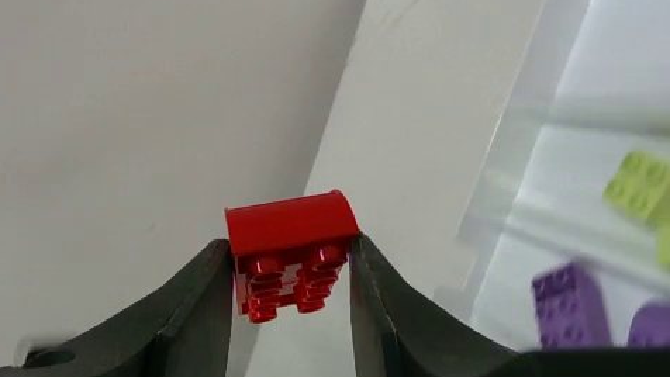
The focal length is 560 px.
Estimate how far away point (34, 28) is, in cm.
67.3
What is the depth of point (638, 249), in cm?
29.1
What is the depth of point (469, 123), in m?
0.466
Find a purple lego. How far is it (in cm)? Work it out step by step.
Position in the image: (570, 312)
Opposite edges: (536, 312), (601, 302)
Size in pixels = sqrt((601 - 536)**2 + (312 - 302)**2) = 66 px
True size ~ 3.4 cm
Depth = focal length * true size / size in pixels = 560 * 3.4 / 66 = 28.8 cm
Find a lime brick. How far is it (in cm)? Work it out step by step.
Position in the image: (652, 190)
Opposite edges: (636, 219), (665, 161)
Size in pixels = sqrt((665 - 636)**2 + (219 - 161)**2) = 65 px
True size ~ 3.1 cm
Depth = focal length * true size / size in pixels = 560 * 3.1 / 65 = 26.7 cm
